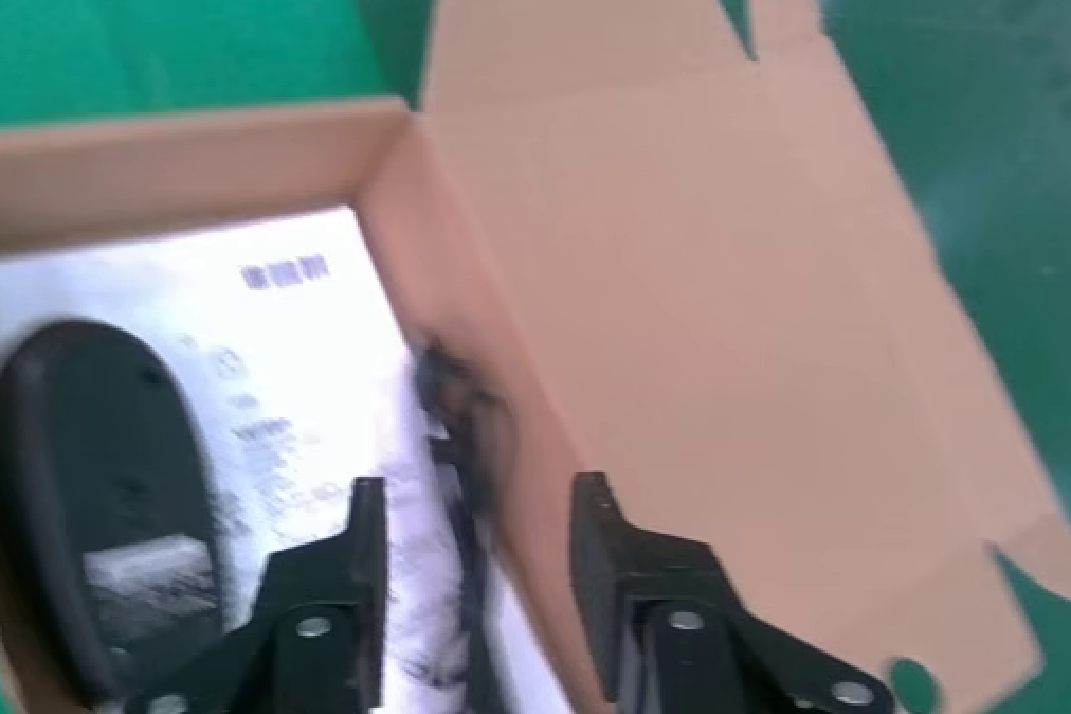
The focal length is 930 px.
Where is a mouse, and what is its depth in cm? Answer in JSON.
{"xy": [104, 496], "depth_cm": 25.2}
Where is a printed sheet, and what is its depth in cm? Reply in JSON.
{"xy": [267, 359], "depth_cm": 32.3}
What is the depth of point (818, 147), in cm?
38.6
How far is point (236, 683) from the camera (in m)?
0.108
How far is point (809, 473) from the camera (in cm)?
33.9
